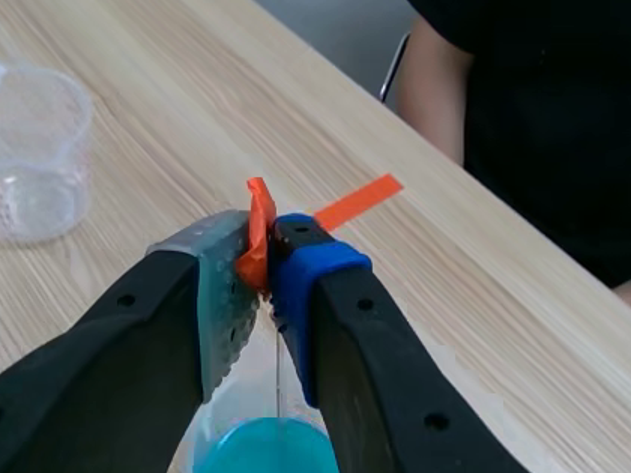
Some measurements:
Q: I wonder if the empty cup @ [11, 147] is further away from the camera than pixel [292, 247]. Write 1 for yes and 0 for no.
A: 1
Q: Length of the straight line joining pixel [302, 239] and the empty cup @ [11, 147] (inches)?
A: It comes to 14.9 inches.
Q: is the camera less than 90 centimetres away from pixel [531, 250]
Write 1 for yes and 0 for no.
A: 1
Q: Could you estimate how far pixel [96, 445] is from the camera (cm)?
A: Pixel [96, 445] sits about 7.6 centimetres away.
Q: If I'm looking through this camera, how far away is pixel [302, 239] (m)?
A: Around 0.114 metres.
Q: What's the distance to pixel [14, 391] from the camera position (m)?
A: It's 0.068 metres away.
